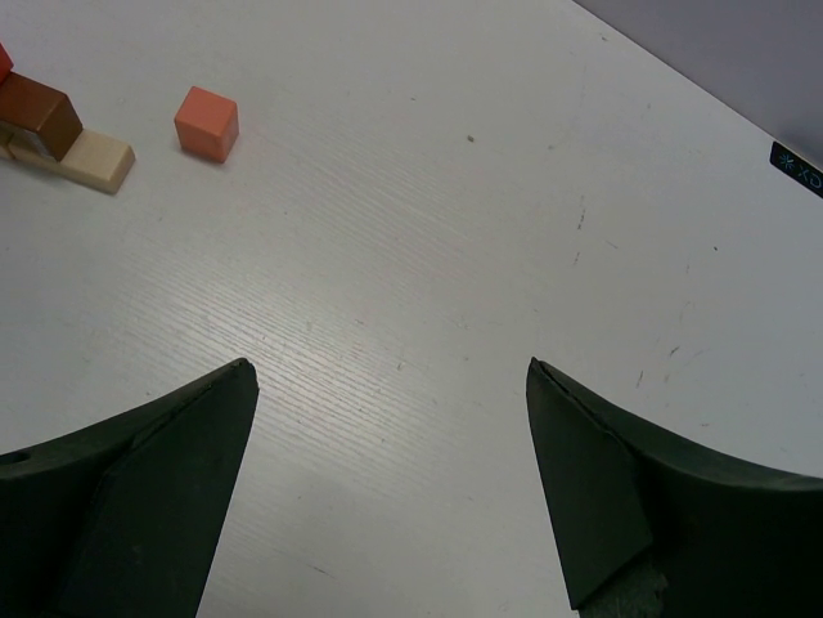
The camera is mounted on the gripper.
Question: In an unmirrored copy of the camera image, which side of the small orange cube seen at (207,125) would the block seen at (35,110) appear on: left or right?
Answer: left

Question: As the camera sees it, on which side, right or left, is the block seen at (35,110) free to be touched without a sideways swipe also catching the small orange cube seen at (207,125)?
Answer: left

